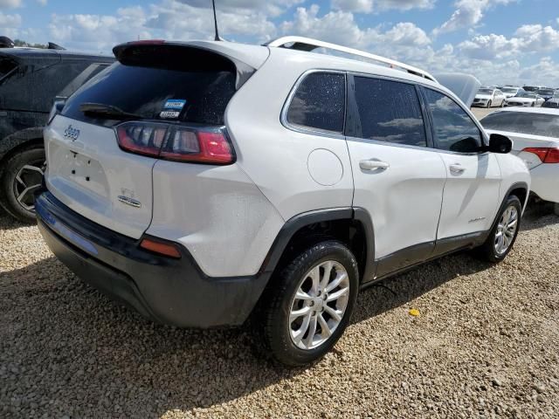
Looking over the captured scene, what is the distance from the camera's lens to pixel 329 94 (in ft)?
8.45

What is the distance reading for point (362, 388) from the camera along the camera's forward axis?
259cm

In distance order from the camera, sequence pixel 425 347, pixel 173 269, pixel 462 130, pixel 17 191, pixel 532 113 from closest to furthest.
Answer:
pixel 173 269, pixel 425 347, pixel 462 130, pixel 17 191, pixel 532 113

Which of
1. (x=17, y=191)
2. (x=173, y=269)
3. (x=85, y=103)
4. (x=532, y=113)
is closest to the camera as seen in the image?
(x=173, y=269)

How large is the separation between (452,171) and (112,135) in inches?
96.3

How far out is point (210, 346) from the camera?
2795 mm

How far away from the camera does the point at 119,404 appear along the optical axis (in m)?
2.26

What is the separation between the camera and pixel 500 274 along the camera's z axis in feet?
14.6

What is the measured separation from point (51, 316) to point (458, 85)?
6.49 meters

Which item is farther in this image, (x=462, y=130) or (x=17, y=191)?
(x=17, y=191)

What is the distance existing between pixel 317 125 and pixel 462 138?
1794 mm

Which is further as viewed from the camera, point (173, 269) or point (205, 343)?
point (205, 343)

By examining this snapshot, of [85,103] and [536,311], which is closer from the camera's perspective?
[85,103]

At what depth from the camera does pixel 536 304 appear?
12.7 feet

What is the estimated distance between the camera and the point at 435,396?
8.46 feet

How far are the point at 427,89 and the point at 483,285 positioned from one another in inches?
76.6

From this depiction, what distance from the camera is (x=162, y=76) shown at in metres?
2.34

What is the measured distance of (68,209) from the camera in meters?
2.49

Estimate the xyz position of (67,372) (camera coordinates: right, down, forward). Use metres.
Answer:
(-1.15, 0.89, 2.45)

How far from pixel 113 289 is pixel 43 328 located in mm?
948

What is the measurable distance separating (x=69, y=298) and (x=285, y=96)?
2.12 m

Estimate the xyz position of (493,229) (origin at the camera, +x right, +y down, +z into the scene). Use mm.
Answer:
(2083, 192, 4379)

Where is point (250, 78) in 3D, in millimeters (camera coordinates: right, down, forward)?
(-145, -645, 2217)
